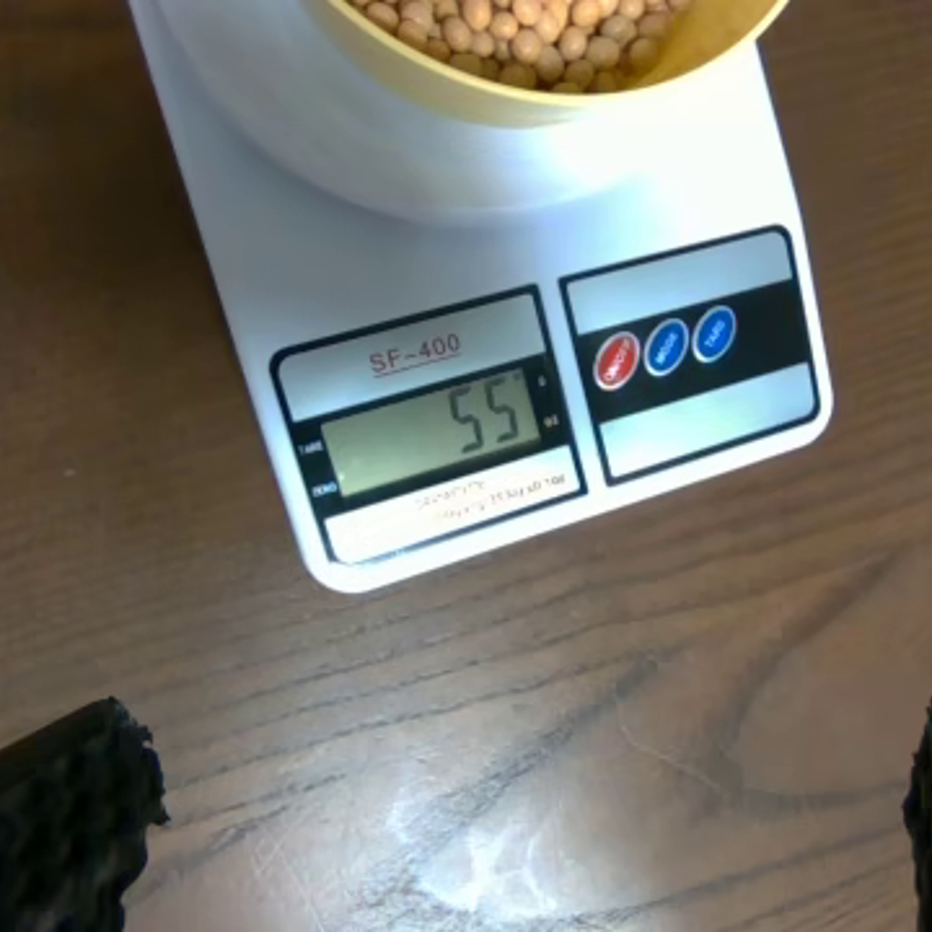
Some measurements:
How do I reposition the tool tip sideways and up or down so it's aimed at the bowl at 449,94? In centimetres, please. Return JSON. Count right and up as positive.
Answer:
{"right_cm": -1.6, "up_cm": 6.6}
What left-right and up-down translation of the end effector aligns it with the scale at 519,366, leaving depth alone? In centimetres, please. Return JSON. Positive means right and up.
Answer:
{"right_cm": -0.5, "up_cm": 0.2}
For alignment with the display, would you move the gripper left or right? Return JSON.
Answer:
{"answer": "left"}
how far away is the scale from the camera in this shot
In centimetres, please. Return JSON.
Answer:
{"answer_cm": 21.2}
